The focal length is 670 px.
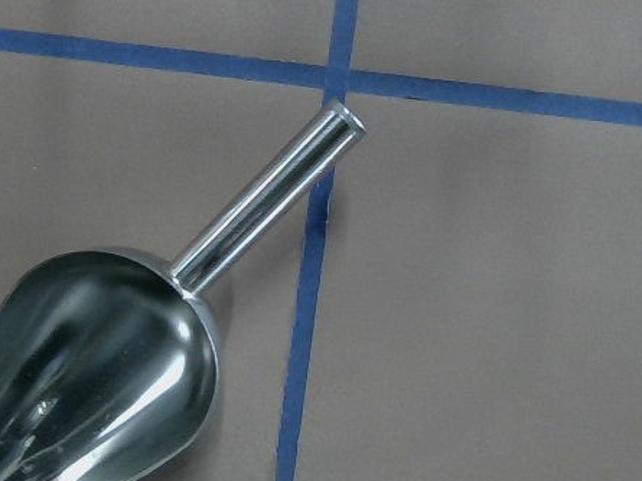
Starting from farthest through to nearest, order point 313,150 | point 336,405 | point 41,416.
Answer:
point 336,405 > point 41,416 > point 313,150

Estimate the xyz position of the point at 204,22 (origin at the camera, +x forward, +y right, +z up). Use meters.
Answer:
(0.300, -0.052, 0.098)

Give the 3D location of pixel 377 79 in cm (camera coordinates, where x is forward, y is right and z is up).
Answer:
(30.4, 2.5, 7.2)

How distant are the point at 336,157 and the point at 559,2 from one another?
13.3cm

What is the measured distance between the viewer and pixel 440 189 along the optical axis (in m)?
0.308

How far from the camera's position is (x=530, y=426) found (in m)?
0.315

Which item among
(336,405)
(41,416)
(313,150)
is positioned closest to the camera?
(313,150)

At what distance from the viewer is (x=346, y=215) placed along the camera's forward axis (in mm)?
307

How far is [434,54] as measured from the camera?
305 millimetres

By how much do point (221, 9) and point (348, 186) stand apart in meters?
0.097

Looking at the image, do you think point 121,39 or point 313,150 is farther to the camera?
point 121,39

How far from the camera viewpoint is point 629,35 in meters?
0.308

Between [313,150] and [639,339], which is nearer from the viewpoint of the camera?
[313,150]

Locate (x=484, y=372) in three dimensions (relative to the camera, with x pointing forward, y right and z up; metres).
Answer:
(0.313, 0.075, -0.061)

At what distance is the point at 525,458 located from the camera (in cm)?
31.6

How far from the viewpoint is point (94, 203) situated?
302 mm

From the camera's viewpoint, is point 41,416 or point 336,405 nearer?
point 41,416

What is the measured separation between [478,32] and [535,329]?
0.136m

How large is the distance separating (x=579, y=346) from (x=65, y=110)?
0.849 feet

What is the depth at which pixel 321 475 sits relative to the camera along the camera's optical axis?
313 mm

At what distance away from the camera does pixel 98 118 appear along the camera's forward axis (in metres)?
0.300

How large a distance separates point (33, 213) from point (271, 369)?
0.434 feet

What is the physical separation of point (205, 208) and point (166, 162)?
1.08 inches
